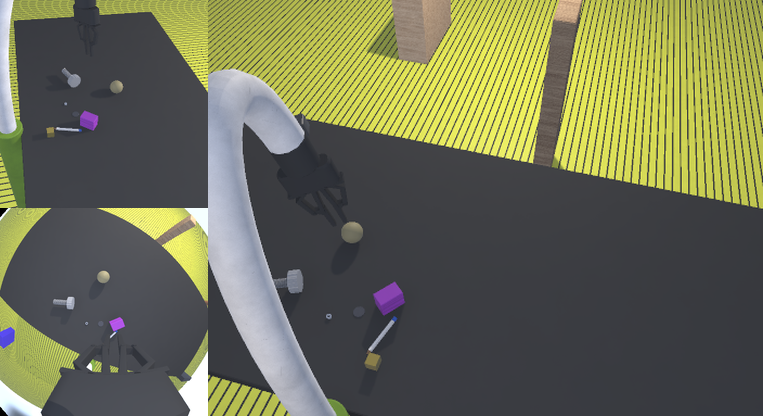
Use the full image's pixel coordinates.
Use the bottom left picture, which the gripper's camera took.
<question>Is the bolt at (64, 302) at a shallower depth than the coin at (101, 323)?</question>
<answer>yes</answer>
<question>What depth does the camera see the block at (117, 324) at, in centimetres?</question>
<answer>approximately 36.1 centimetres</answer>
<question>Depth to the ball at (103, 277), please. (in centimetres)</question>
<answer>approximately 32.3 centimetres</answer>
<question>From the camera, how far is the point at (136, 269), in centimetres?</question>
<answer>approximately 37.2 centimetres</answer>
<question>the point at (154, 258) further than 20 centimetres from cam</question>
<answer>yes</answer>
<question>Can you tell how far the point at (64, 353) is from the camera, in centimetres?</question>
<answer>approximately 127.2 centimetres</answer>
